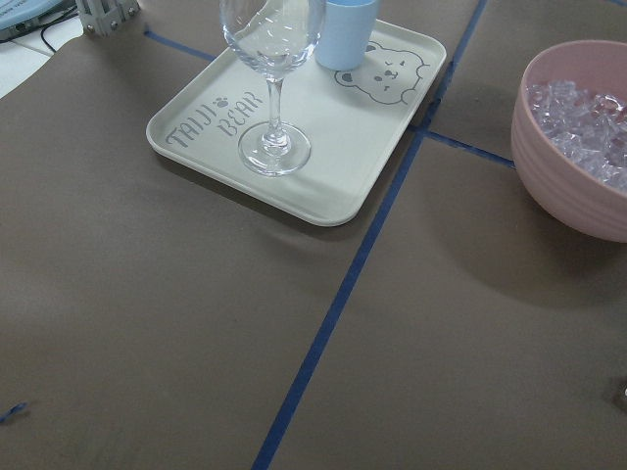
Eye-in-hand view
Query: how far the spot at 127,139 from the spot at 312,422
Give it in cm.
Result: ~31.4 cm
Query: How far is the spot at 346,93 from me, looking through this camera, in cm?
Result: ~49.7 cm
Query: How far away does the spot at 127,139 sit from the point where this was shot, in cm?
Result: ~44.2 cm
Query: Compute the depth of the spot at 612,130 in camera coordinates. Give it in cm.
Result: ~40.2 cm
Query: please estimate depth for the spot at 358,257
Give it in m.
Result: ~0.385 m
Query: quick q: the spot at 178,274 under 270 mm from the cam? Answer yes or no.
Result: no
